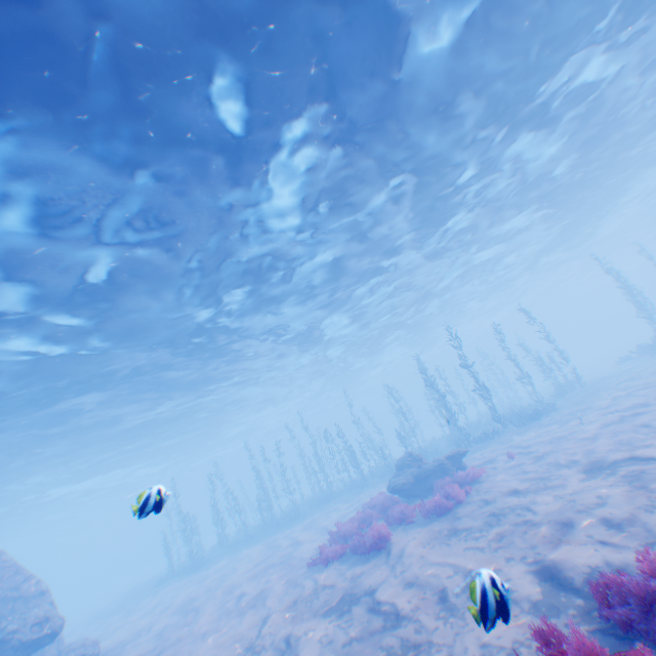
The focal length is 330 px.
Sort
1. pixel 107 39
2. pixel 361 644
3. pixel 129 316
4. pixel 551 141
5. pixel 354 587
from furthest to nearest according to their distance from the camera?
pixel 551 141, pixel 129 316, pixel 354 587, pixel 107 39, pixel 361 644

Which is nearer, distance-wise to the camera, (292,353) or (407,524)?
(407,524)

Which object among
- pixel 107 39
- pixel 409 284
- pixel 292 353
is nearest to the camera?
pixel 107 39

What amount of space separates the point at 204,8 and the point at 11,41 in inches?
152

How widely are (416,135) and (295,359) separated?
2268 centimetres

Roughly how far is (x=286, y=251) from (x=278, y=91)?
744cm

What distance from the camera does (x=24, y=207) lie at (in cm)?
927

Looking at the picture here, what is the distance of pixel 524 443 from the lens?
15.9 m

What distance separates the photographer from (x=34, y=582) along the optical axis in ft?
50.7

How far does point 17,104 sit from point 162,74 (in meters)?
3.18

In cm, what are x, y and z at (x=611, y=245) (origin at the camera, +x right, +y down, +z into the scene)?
(4037, -1175, 4672)

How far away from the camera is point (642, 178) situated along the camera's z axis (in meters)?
28.1

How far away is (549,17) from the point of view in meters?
10.9

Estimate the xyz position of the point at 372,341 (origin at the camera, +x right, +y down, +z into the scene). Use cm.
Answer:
(520, 161, 3828)

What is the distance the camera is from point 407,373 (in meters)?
77.3

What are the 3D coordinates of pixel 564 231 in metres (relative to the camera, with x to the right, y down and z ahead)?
(22.93, -9.40, 31.83)

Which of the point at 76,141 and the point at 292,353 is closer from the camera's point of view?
the point at 76,141

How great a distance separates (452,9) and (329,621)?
53.8 feet

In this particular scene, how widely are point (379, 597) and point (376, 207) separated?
48.7 feet

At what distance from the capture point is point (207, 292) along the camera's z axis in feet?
53.9

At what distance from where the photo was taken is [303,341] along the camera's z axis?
93.7ft

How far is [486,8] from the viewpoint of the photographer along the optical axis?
979 centimetres

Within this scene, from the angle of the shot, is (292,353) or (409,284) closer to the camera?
(409,284)
